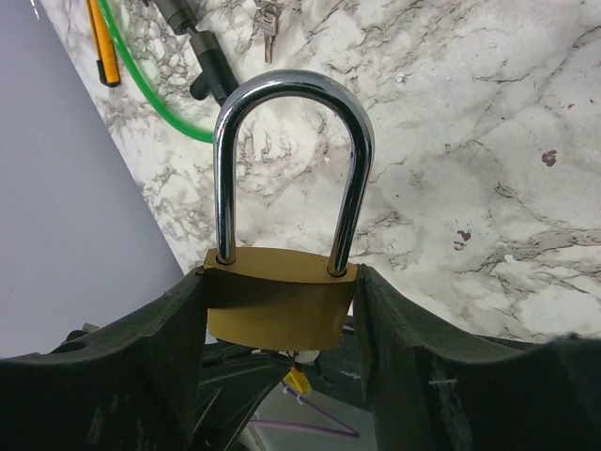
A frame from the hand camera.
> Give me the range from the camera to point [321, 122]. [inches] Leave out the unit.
12.4
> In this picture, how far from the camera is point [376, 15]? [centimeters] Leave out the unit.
24.1
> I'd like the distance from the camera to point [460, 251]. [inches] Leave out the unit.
11.1
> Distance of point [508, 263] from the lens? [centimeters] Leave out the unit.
25.8
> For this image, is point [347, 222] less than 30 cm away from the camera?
Yes
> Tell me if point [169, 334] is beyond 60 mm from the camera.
Yes
